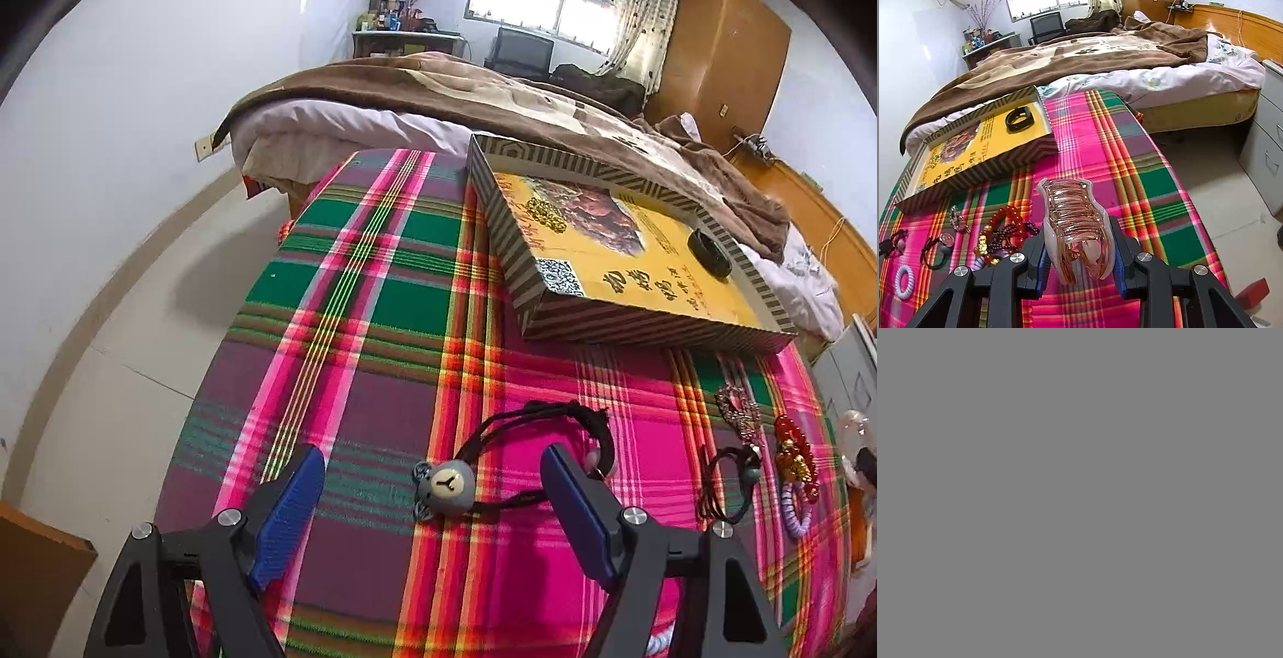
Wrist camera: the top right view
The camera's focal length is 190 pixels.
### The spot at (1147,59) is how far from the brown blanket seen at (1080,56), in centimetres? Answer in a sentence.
The real-world distance between the brown blanket seen at (1080,56) and the spot at (1147,59) is approximately 34.4 centimetres.

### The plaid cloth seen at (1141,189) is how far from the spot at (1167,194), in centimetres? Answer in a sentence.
The real-world distance between the spot at (1167,194) and the plaid cloth seen at (1141,189) is approximately 2.9 centimetres.

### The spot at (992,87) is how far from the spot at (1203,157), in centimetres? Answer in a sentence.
The real-world distance between the spot at (1203,157) and the spot at (992,87) is approximately 110.2 centimetres.

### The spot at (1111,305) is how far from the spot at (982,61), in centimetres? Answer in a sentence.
The real-world distance between the spot at (982,61) and the spot at (1111,305) is approximately 290.7 centimetres.

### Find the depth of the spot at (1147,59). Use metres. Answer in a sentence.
The spot at (1147,59) sits 0.725 metres from the camera.

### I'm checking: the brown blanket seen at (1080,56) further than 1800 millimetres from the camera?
no

